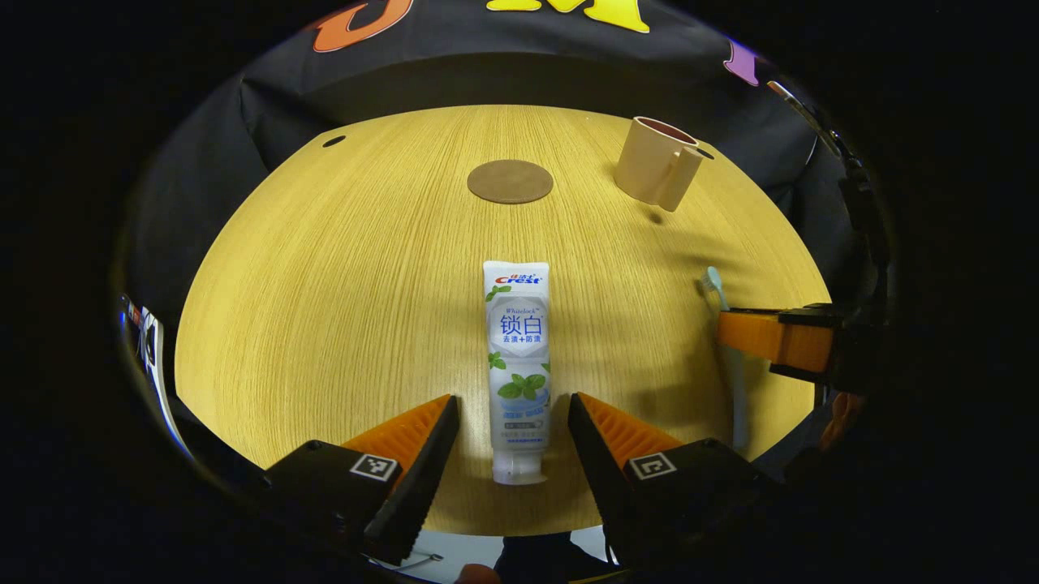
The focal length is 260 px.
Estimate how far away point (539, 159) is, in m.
0.259
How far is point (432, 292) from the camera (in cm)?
16.3
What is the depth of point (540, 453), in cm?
10.3
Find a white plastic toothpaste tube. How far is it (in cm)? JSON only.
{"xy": [518, 365], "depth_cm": 11.9}
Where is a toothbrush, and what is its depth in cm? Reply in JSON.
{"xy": [715, 284], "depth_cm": 15.9}
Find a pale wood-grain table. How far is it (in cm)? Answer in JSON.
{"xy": [341, 284], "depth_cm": 16.1}
